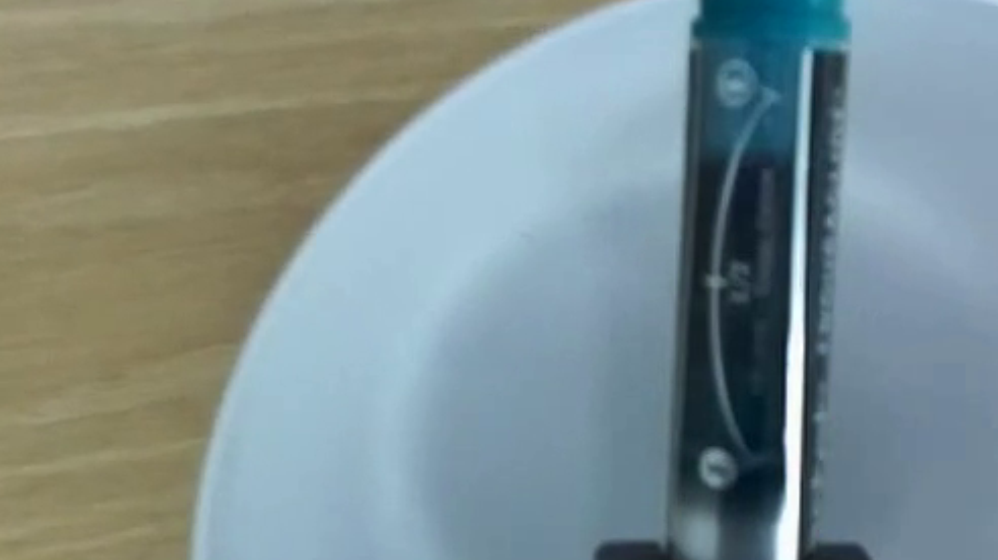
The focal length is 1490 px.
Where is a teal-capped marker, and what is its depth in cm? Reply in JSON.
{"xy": [765, 33], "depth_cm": 14.2}
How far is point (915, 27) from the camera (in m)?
0.196
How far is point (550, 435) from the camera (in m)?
0.255
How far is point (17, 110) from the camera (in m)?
0.235
